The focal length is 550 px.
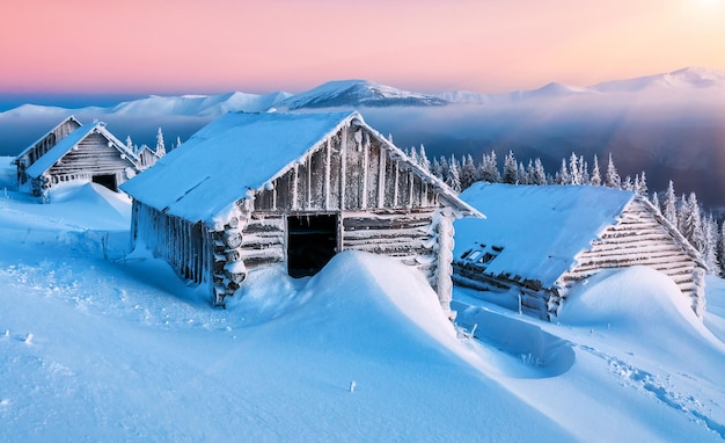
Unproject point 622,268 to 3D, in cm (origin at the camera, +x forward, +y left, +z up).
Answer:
(2188, -1036, -187)

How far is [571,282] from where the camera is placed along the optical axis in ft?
68.7

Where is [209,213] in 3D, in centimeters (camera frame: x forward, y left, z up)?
(1262, 353, 17)

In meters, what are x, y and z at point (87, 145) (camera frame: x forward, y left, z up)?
(40.50, 20.29, 5.59)

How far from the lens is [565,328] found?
1855 centimetres

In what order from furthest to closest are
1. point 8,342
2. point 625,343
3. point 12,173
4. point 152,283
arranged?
point 12,173, point 625,343, point 152,283, point 8,342

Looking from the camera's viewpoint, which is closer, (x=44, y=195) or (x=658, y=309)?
(x=658, y=309)

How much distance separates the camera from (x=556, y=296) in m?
20.5

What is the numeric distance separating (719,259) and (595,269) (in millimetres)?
63680

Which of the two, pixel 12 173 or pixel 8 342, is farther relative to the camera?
pixel 12 173

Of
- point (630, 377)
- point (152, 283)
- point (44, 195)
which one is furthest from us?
point (44, 195)

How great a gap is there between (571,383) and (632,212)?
1415cm

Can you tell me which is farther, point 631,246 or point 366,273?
point 631,246

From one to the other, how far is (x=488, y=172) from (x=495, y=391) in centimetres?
6551

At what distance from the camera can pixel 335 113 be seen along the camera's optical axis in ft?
48.0

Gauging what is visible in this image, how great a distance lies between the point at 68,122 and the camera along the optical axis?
51.1 metres

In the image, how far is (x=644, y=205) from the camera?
22.5 meters

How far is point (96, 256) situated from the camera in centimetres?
1686

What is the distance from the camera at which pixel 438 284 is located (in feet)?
52.9

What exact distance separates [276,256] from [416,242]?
417 centimetres

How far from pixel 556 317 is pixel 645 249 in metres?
5.63

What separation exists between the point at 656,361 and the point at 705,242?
61626 millimetres

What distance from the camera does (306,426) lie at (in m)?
7.04
